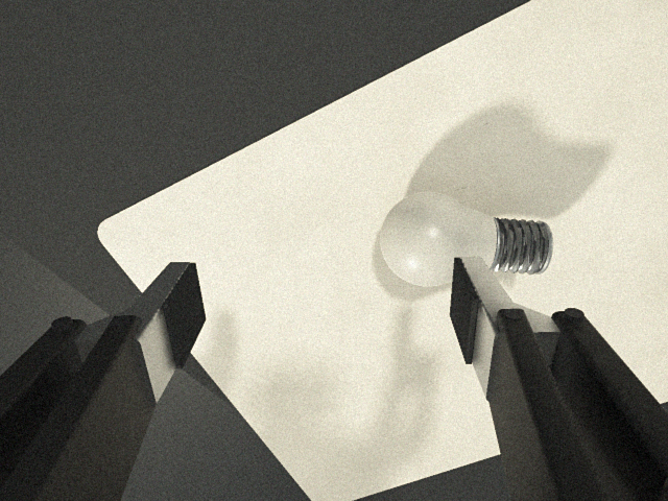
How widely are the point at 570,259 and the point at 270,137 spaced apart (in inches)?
6.54

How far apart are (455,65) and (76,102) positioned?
0.562ft

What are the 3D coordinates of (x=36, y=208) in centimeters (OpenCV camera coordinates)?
(-15.0, -2.1, 24.4)

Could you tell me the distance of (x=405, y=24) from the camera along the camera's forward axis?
7.80 inches

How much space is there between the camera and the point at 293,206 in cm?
23.7

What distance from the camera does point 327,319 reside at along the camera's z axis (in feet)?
0.878

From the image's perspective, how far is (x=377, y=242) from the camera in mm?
244

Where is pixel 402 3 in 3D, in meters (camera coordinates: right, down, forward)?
(0.028, -0.102, 0.195)

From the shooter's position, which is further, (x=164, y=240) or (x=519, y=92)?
(x=164, y=240)

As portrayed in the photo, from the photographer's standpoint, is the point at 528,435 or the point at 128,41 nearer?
the point at 528,435

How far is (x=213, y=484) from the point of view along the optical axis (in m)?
1.512

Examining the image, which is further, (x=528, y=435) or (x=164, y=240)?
(x=164, y=240)

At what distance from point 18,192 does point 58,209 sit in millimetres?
20

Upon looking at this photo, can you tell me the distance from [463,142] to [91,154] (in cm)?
17.7

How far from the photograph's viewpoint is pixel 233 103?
216 millimetres

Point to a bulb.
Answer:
(458, 232)

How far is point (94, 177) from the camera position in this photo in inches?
9.25

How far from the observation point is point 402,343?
274 mm
